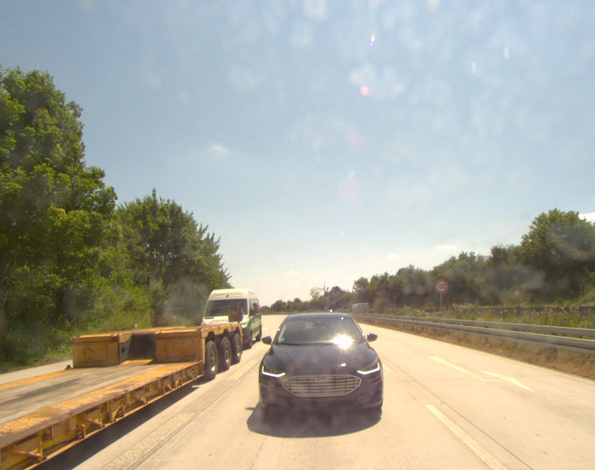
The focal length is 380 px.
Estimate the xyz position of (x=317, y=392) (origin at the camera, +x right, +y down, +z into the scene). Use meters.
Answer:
(0.25, 1.93, 4.41)

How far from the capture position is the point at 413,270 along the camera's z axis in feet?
239

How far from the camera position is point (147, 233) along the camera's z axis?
1449 inches

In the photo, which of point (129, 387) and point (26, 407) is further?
point (129, 387)

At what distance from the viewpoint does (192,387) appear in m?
7.11

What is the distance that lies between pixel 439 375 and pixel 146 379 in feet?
20.6

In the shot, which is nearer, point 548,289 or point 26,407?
point 26,407

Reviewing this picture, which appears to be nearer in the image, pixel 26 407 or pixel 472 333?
pixel 26 407

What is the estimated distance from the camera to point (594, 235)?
105 ft

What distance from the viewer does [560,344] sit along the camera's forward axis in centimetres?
826

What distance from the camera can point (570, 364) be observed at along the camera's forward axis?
317 inches

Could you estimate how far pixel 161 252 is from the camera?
41154 mm

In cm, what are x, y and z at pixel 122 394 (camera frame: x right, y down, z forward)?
(-256, 234, 547)

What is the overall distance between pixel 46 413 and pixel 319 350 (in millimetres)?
3848

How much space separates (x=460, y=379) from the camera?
774cm

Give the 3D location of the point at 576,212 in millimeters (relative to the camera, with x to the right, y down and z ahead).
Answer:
(27201, -2186, 35911)

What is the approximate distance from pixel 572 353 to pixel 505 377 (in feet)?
5.71

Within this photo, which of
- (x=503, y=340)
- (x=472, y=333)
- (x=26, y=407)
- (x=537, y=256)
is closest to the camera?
(x=26, y=407)

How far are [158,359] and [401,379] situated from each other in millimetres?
5257

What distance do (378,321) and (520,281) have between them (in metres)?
18.5

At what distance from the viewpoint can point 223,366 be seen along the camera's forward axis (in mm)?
9297

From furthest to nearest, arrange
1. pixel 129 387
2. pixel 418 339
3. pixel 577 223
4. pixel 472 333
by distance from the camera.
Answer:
1. pixel 577 223
2. pixel 418 339
3. pixel 472 333
4. pixel 129 387

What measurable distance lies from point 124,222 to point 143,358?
34206 millimetres
